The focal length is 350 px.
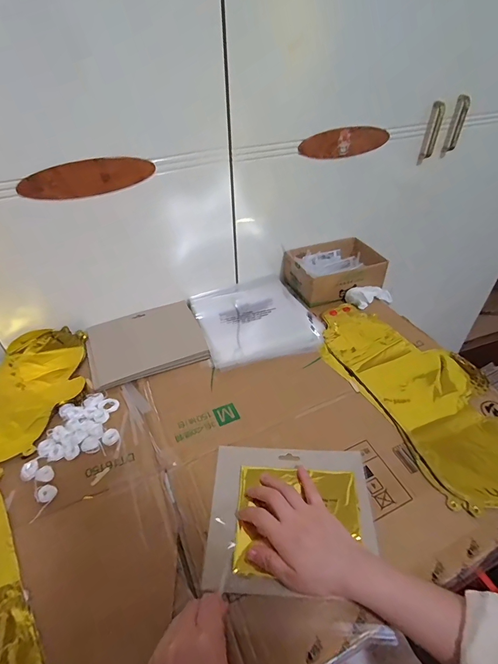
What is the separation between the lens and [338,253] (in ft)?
2.634

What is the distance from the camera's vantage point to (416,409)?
0.524 m

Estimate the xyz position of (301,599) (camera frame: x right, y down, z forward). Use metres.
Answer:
(0.054, 0.273, 0.358)

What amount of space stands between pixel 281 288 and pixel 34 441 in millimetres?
517

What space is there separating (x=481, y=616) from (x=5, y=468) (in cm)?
54.9

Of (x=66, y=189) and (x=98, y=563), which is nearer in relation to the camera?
(x=98, y=563)

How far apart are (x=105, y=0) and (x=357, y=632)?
0.900 meters

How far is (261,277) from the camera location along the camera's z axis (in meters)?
0.769

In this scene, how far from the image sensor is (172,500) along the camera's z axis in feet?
1.420

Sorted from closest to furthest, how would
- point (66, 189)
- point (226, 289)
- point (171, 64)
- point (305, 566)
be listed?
point (305, 566) < point (66, 189) < point (171, 64) < point (226, 289)

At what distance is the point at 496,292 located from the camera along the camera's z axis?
1477 mm

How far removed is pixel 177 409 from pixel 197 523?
168 mm

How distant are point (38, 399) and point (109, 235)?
0.311 meters

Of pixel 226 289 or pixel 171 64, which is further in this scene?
pixel 226 289

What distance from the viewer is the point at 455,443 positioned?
0.478m

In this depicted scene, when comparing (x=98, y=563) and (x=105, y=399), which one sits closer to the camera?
(x=98, y=563)

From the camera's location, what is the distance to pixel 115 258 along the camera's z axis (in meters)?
0.670

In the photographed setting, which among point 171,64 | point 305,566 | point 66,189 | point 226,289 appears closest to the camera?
point 305,566

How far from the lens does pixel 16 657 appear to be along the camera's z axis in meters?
0.323

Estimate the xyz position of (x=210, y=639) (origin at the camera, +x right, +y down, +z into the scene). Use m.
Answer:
(-0.032, 0.252, 0.287)

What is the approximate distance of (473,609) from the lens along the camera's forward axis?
0.314 meters

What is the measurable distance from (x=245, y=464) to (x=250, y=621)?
16.2 cm

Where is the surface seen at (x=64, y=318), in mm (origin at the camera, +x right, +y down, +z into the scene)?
(-340, -25, 644)
